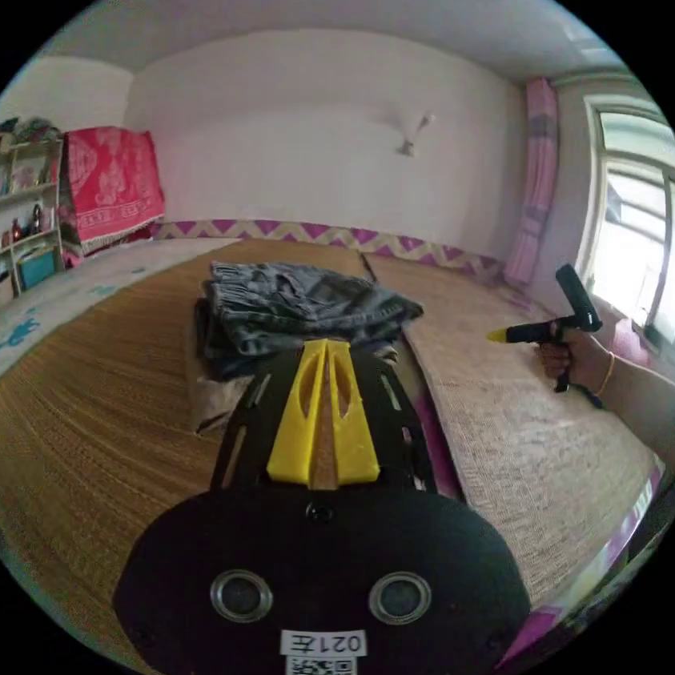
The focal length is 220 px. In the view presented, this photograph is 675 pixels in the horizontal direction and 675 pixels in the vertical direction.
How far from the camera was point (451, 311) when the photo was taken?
0.926 metres

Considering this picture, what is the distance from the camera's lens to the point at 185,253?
1.271m

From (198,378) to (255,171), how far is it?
2036 mm

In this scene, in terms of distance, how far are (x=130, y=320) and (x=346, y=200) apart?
71.99 inches

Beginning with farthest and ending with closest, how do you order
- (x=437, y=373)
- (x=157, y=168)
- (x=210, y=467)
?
(x=157, y=168)
(x=437, y=373)
(x=210, y=467)

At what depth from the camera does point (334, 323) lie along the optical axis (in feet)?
1.252

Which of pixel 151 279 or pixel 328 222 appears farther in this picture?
pixel 328 222

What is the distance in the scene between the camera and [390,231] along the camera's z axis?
189.4 centimetres

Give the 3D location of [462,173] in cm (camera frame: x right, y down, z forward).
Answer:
(115.3, -149.1, 155.8)

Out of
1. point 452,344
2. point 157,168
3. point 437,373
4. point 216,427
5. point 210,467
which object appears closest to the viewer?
point 210,467

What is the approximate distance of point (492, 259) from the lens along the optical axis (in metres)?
1.957

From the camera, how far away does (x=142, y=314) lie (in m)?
0.558

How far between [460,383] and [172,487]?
1.965 ft

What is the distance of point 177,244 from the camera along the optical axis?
1.548m

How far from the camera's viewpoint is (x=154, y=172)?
1.372 m

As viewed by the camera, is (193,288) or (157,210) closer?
(193,288)

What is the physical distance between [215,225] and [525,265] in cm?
293.5

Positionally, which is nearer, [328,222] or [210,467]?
[210,467]

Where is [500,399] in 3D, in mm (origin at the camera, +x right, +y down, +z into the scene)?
(404, 150, 461)

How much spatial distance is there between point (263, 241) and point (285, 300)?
1.663 m

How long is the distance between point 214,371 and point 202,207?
2.166 meters

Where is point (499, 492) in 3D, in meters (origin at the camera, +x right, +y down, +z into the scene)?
(0.268, 0.253, 0.260)

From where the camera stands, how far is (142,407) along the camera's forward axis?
11.59 inches
